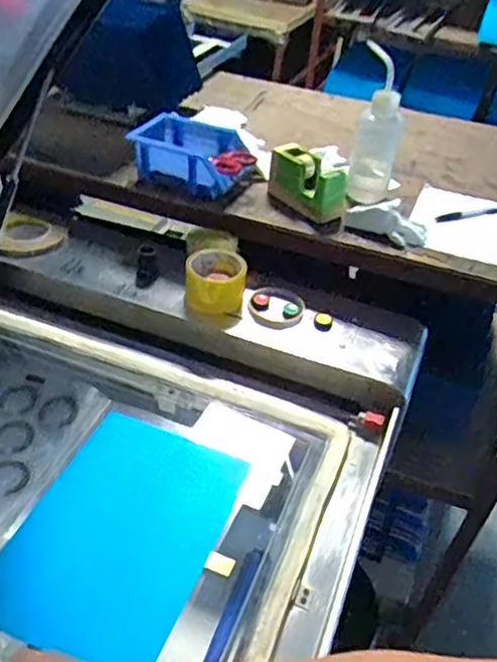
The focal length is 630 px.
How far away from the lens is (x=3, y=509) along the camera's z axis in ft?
2.356

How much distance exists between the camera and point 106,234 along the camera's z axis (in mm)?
1072

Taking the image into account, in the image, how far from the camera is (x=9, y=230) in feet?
3.441

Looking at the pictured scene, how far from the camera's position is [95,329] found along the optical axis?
1001mm

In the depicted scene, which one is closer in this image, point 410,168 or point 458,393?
point 458,393

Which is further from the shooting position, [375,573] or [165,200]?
[375,573]

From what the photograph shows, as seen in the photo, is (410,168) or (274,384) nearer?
(274,384)

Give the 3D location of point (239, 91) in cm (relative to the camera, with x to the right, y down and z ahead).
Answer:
(-1.9, -50.9, 135.6)

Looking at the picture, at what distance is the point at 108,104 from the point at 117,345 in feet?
1.638

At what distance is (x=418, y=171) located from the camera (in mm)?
1191

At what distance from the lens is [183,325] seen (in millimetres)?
934

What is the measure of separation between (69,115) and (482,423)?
3.140 feet

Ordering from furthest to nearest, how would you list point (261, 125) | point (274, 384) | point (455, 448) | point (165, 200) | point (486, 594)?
point (486, 594)
point (261, 125)
point (455, 448)
point (165, 200)
point (274, 384)

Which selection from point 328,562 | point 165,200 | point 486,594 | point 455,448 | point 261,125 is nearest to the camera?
point 328,562

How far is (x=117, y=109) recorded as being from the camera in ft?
3.912

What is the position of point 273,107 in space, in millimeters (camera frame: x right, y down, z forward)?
(51, -468, 1335)

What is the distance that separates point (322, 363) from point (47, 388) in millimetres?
381

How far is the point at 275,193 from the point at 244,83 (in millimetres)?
489

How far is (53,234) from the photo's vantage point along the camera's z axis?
1.057 metres

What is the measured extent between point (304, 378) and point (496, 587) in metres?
1.376

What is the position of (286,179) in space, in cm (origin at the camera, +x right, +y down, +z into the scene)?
(6.0, -24.0, 101.0)

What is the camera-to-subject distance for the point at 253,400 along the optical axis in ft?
2.912

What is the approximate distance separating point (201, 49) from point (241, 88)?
31.1 centimetres
